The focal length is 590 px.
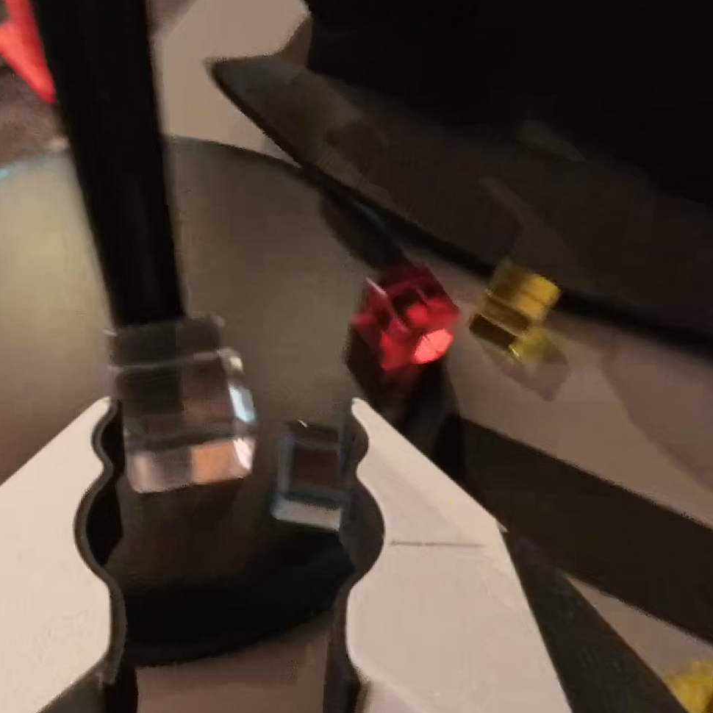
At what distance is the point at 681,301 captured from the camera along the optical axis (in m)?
0.321

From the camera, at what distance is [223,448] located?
0.165m

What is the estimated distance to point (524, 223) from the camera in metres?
0.332

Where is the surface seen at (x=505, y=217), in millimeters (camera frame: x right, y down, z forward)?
(67, -63, 332)

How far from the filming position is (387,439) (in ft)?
0.387

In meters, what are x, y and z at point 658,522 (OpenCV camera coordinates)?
(0.117, 0.070, 0.259)

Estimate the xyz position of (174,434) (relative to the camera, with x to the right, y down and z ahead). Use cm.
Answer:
(-5.2, 2.3, 15.9)

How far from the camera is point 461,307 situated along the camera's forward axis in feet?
1.010

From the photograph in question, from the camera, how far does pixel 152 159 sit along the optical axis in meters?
0.164

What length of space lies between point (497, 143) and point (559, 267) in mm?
94

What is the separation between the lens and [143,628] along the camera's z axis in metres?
0.168

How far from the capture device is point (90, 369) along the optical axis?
0.672 ft

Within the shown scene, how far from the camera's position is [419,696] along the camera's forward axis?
65mm
